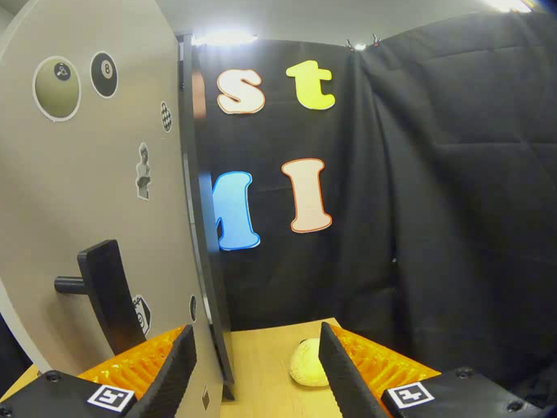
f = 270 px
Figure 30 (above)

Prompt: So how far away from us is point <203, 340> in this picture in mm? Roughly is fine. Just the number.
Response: 375

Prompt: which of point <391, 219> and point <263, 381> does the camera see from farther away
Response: point <391, 219>

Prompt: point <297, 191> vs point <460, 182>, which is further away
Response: point <297, 191>

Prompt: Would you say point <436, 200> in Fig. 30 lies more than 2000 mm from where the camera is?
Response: No

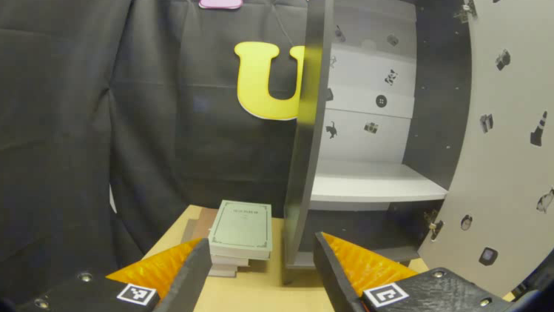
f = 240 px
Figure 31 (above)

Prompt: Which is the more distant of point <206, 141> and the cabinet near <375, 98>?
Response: point <206, 141>

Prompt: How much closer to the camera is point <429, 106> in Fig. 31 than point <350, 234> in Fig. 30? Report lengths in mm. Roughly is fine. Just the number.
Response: 428

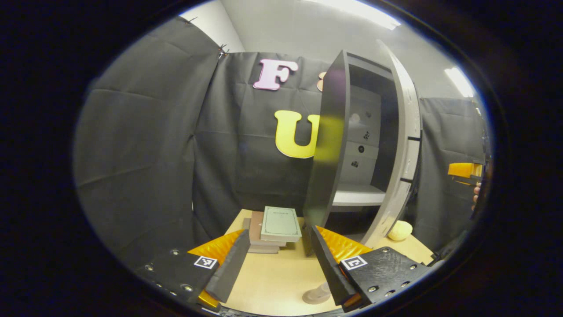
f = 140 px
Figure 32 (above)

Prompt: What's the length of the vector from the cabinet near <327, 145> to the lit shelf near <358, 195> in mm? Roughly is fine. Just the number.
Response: 283

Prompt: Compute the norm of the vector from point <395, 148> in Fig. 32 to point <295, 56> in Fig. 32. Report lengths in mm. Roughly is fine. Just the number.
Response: 1090

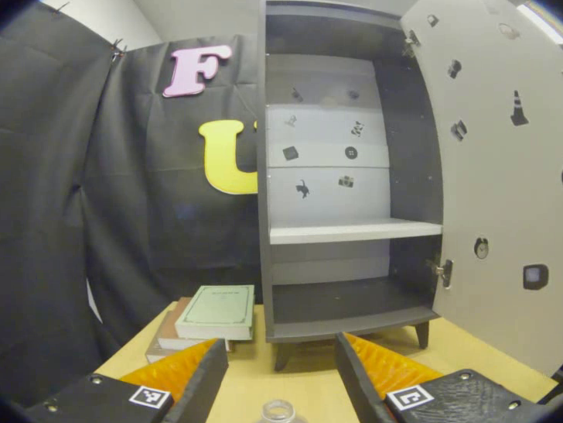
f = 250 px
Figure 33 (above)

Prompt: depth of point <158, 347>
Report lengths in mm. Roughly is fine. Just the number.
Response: 474

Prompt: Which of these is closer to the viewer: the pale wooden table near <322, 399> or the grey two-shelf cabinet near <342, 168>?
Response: pale wooden table

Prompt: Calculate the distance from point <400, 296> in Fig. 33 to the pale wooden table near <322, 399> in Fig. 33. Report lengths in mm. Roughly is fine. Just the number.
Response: 345

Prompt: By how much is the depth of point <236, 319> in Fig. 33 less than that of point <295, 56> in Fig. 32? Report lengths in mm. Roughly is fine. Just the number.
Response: 345

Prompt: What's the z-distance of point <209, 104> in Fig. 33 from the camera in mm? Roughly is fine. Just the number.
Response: 916

